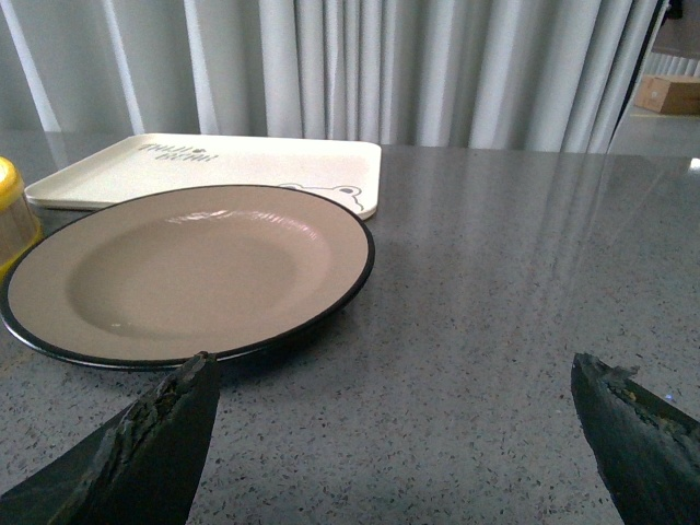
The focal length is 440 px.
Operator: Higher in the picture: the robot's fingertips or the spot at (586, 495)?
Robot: the robot's fingertips
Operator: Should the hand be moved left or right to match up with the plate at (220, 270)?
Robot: left
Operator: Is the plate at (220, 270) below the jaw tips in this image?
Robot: no
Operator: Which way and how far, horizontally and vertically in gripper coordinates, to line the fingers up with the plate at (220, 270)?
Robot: 10.4 centimeters to the left, then 9.3 centimeters down
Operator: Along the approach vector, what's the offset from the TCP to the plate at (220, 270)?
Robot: approximately 20.0 centimeters
